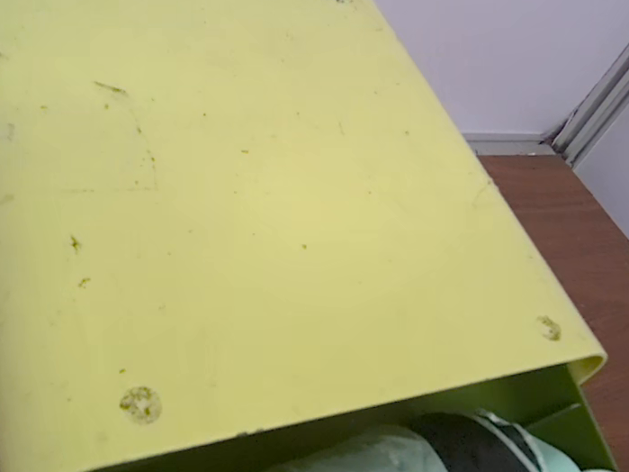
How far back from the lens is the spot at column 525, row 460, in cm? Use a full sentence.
The spot at column 525, row 460 sits 18.2 centimeters from the camera.
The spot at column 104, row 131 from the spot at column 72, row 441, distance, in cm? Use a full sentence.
The distance from the spot at column 104, row 131 to the spot at column 72, row 441 is 9.4 centimeters.
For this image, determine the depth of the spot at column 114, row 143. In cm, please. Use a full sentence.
The depth of the spot at column 114, row 143 is 18.5 centimeters.
